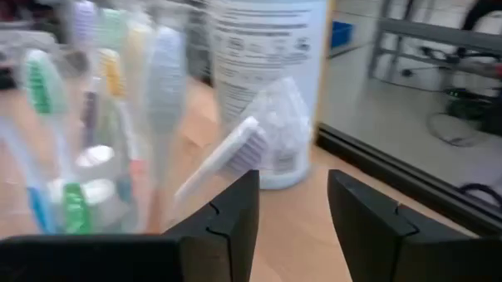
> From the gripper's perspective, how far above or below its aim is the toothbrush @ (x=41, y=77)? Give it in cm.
up: 3.8 cm
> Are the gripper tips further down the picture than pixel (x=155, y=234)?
no
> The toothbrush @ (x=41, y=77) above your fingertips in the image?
yes
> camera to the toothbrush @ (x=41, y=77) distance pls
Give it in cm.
11.7 cm
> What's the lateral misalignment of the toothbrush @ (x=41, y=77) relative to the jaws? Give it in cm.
left: 10.9 cm
